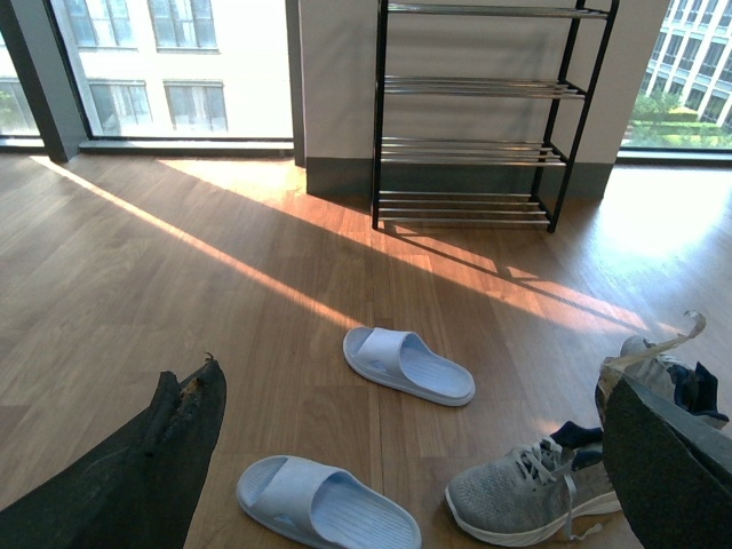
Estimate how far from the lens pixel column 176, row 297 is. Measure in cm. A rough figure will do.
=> I'd estimate 95 cm.
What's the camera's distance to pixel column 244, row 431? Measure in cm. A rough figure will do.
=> Approximately 67 cm.
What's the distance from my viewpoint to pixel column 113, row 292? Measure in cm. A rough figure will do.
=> It's roughly 97 cm from the lens.
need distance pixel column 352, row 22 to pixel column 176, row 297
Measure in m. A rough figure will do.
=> 0.78 m or so.
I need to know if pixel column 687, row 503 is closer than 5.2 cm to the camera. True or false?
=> false
